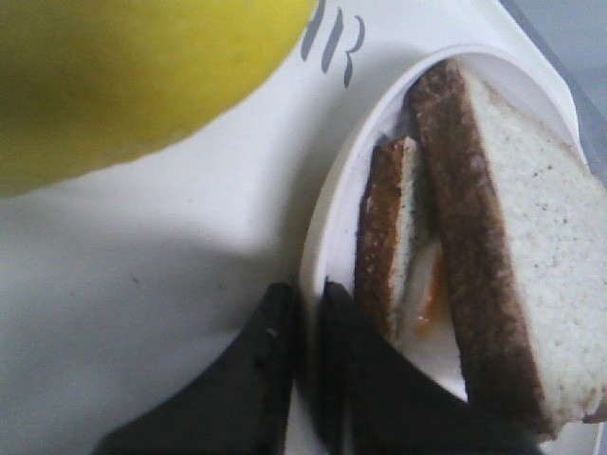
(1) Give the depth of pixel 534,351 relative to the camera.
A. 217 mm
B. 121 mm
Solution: B. 121 mm
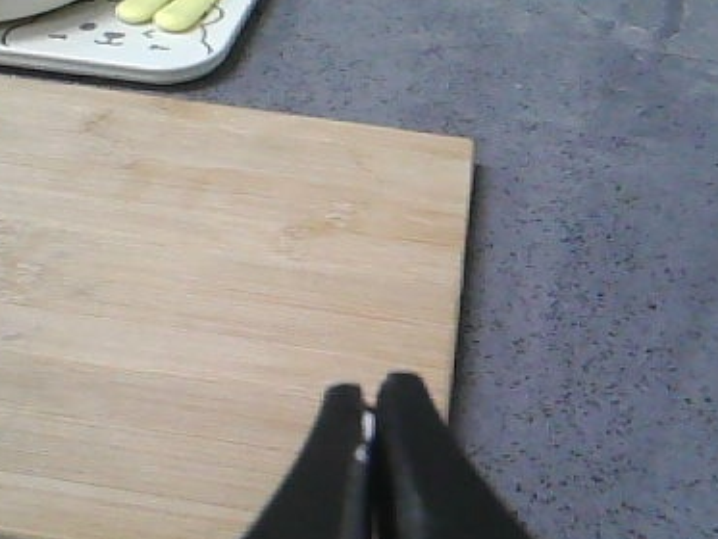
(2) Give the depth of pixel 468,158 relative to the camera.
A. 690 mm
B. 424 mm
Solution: B. 424 mm
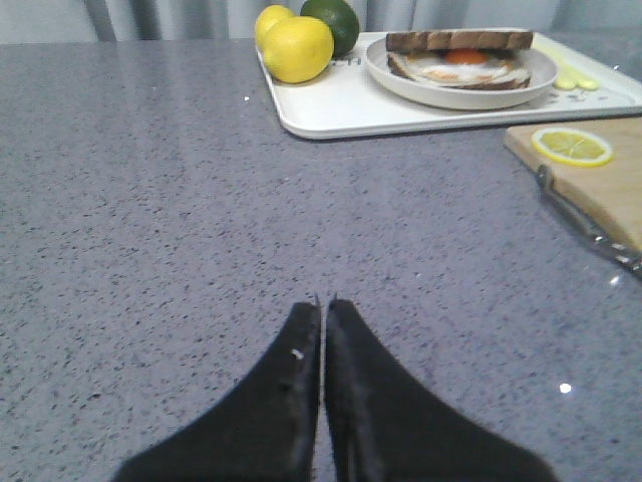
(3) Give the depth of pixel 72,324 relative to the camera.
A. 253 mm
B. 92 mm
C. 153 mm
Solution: A. 253 mm
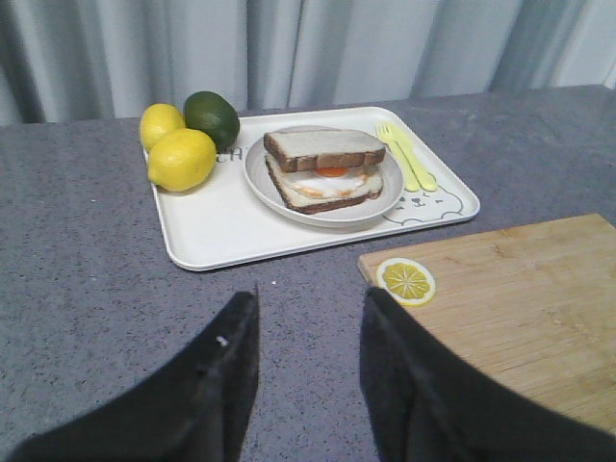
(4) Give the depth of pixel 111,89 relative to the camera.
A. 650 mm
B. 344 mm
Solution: A. 650 mm
